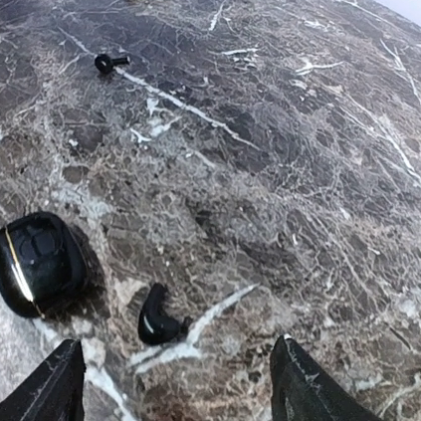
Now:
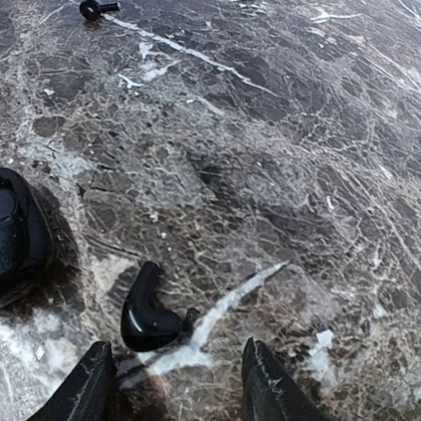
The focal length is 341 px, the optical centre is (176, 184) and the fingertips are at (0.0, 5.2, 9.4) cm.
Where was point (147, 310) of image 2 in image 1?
[156, 317]
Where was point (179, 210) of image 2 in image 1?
[179, 245]
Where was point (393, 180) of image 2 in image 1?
[350, 220]
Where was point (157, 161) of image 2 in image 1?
[163, 206]
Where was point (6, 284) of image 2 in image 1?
[55, 299]
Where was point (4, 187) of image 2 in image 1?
[50, 228]
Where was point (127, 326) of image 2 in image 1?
[143, 328]
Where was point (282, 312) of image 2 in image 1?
[252, 320]
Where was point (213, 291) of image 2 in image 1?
[203, 304]
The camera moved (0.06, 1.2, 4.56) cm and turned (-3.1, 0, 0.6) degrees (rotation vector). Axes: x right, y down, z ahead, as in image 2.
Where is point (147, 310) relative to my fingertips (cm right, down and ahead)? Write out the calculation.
Match in image 1: (156, 317)
Lens distortion: too large to triangulate
Depth by eye ~ 10.0 cm
Right of the camera ~ -0.9 cm
Down from the camera ~ 3.9 cm
Offset = (right, down, depth) - fingertips = (-0.9, 3.9, 10.0) - (0.0, 5.2, 9.4) = (-0.9, -1.3, 0.6) cm
If I closed now, would that point be between the fingertips? maybe
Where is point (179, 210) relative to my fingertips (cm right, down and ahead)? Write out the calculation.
Match in image 1: (179, 245)
Lens distortion: small
Without the rotation = (179, 245) rotated by (3.1, 0, -0.6) degrees = (180, 226)
Disparity in y = 226 - 210 = 16 px
Pixels from centre = 226 - 184 = 42 px
Depth = (focal length * move down - pixels from centre * move ahead) / disparity = (341 * 1.2 - 42 * 4.56) / 16 = (409.2 - 191.52) / 16 = 217.68 / 16 = 13.6 cm
Right of the camera = (x - centre x) * depth / focal length = (179 - 176) * 13.6 / 341 = 0.1 cm
Down from the camera = (y - centre y) * depth / focal length = (210 - 184) * 13.6 / 341 = 1.0 cm
Offset = (right, down, depth) - fingertips = (0.1, 1.0, 13.6) - (0.0, 5.2, 9.4) = (0.1, -4.2, 4.2) cm
If I closed now, would that point be between the fingertips? no
